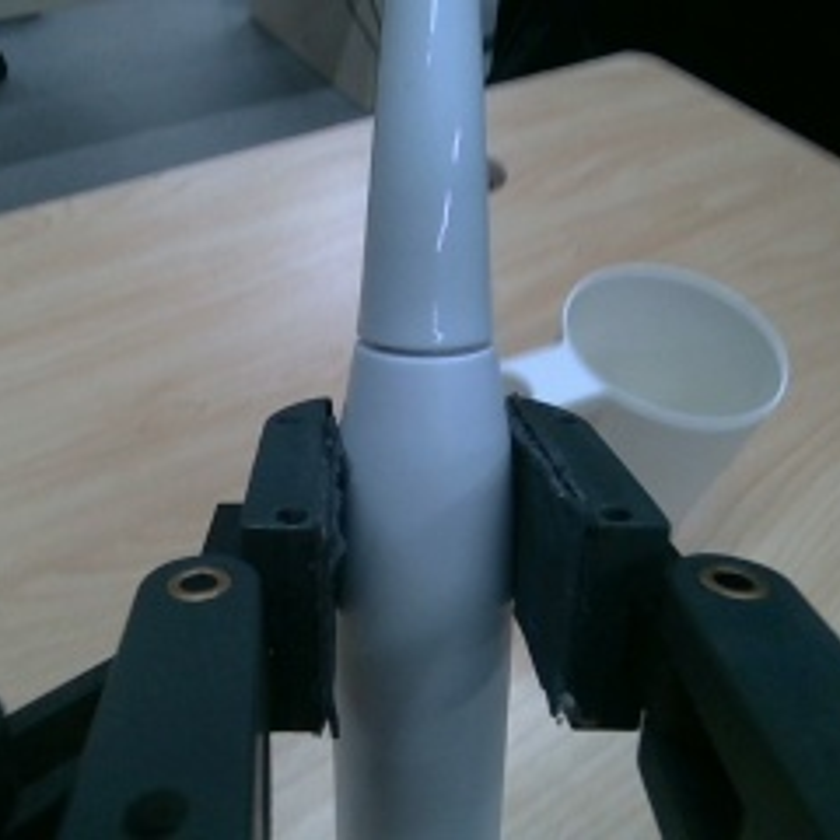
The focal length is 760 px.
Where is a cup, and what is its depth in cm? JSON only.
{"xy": [666, 358], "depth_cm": 29.4}
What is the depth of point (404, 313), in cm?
8.6
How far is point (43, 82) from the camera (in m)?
1.68
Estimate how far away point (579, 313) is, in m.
0.28
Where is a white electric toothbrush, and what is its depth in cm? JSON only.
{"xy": [425, 589], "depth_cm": 8.8}
